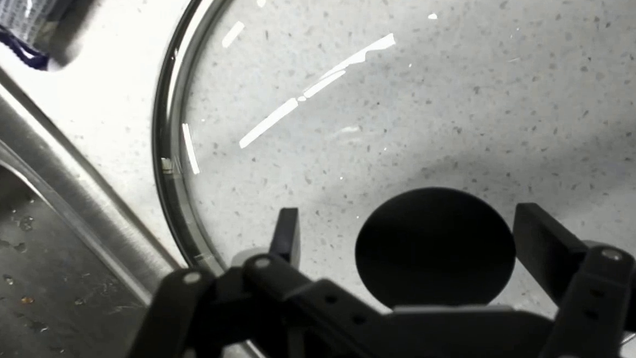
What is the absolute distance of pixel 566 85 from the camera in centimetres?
17.5

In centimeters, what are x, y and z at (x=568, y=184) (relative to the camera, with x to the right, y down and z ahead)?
(12.4, 0.3, 19.4)

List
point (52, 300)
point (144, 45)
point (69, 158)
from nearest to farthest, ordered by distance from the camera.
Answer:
point (144, 45) < point (69, 158) < point (52, 300)

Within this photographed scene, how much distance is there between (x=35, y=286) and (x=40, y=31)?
39.0cm

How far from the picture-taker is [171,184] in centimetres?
22.5

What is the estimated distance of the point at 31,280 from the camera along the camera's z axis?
46.3 cm

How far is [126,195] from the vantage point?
0.240 m

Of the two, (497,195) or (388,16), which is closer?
(388,16)

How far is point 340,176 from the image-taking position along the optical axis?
0.212 metres

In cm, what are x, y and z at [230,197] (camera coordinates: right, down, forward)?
(-4.9, 1.1, 22.8)

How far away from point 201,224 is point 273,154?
0.066 metres

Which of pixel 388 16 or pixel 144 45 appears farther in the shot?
pixel 144 45

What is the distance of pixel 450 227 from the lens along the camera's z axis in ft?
0.461

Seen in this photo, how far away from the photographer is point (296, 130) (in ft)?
0.672

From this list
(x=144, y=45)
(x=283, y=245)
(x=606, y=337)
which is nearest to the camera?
(x=606, y=337)

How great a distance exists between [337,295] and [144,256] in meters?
0.202

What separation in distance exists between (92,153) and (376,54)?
168 millimetres

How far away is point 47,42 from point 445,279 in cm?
21.1

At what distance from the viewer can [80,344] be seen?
0.502m

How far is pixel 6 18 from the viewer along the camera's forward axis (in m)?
0.185

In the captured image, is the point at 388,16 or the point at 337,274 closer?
the point at 388,16

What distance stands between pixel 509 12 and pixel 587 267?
115mm

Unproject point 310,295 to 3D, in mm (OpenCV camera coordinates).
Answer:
(-2, 27, 93)
